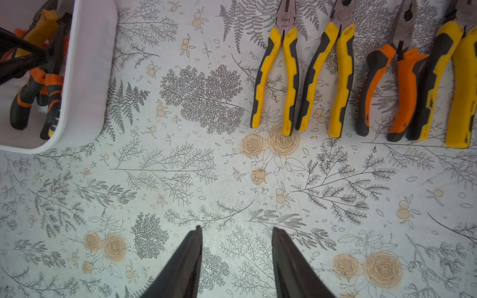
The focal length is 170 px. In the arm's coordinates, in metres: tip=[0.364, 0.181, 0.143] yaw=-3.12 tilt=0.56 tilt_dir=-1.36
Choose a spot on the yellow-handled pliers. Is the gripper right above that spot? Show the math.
Yellow-handled pliers: at (284, 34)
Where the gripper would land: (247, 195)
Offset right in the picture ≈ 0.048 m
Offset up in the picture ≈ 0.193 m
Picture right, in the arm's axes = (cos(yaw), sin(yaw)) = (cos(-3.12), sin(-3.12)) = (-1.000, -0.022)
Picture up, in the arm's axes = (-sin(yaw), cos(yaw)) = (0.022, -1.000)
Move = offset right × picture right + offset up × picture up = 0.048 × (-1.000, -0.022) + 0.193 × (0.022, -1.000) = (-0.044, -0.194) m
Target = tip + move = (0.364, 0.181) + (-0.044, -0.194) = (0.320, -0.013) m
Length of the move = √((-0.044)² + (-0.194)²) = 0.199 m
Lined up (within 0.02 m)? 0.199 ≥ 0.02, so no
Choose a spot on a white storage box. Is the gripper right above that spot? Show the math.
White storage box: at (95, 14)
Where the gripper would land: (247, 195)
Offset right in the picture ≈ -0.194 m
Offset up in the picture ≈ 0.219 m
Picture right, in the arm's axes = (cos(yaw), sin(yaw)) = (cos(-3.12), sin(-3.12)) = (-1.000, -0.022)
Picture up, in the arm's axes = (-sin(yaw), cos(yaw)) = (0.022, -1.000)
Move = offset right × picture right + offset up × picture up = -0.194 × (-1.000, -0.022) + 0.219 × (0.022, -1.000) = (0.199, -0.215) m
Target = tip + move = (0.364, 0.181) + (0.199, -0.215) = (0.563, -0.034) m
Length of the move = √(0.199² + (-0.215)²) = 0.293 m
Lined up (within 0.02 m)? 0.293 ≥ 0.02, so no
